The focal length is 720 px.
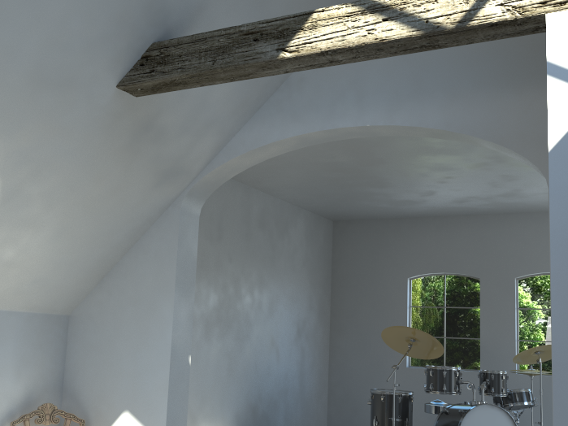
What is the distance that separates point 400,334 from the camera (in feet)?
23.3

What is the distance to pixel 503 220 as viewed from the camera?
30.8 ft

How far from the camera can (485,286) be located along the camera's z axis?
9331 millimetres

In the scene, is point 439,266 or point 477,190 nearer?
point 477,190

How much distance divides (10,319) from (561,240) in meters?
3.88

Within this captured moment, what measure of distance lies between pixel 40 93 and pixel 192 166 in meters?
1.52

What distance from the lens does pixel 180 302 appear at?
532 centimetres

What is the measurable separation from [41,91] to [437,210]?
6.44 meters

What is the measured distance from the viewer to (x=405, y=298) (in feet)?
32.1

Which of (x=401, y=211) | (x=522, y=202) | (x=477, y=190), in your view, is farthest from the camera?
(x=401, y=211)

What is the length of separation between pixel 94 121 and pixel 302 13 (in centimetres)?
145

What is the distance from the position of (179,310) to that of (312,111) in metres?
1.74

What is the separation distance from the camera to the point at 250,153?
205 inches

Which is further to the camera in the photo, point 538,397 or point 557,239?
point 538,397

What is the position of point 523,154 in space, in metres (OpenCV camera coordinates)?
(1.40, -0.34, 4.29)

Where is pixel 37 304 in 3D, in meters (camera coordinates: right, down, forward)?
(-1.84, 0.68, 5.31)

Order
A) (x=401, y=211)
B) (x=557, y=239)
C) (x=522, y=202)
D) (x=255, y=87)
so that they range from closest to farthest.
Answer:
1. (x=557, y=239)
2. (x=255, y=87)
3. (x=522, y=202)
4. (x=401, y=211)

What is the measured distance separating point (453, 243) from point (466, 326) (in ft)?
3.58

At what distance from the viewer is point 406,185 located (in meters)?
8.01

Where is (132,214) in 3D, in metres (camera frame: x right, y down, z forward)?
(-1.10, 0.01, 5.20)

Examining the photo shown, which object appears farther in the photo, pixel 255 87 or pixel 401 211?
pixel 401 211

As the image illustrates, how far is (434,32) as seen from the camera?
3328 millimetres

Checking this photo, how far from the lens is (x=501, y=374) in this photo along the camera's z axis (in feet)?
23.6
